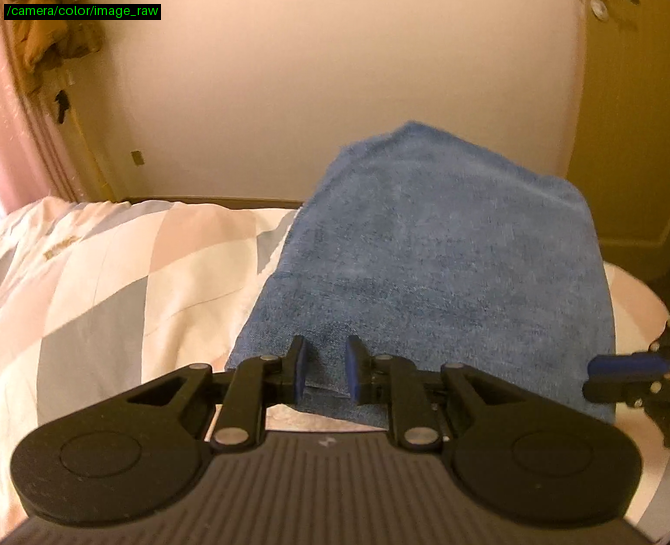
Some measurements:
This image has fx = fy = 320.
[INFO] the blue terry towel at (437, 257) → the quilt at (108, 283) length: 28.9 cm
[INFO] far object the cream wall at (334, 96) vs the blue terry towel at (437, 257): The cream wall
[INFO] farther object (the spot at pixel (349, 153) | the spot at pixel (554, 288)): The spot at pixel (349, 153)
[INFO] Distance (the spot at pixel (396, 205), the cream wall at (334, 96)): 102.9 cm
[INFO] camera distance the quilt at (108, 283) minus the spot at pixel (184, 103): -92.2 cm
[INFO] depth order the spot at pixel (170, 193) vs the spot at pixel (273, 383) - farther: The spot at pixel (170, 193)
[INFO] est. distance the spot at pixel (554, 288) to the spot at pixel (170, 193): 183.2 cm
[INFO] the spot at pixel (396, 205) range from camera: 21.4 cm
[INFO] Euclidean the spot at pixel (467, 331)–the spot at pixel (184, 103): 148.3 cm
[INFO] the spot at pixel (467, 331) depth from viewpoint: 15.5 cm
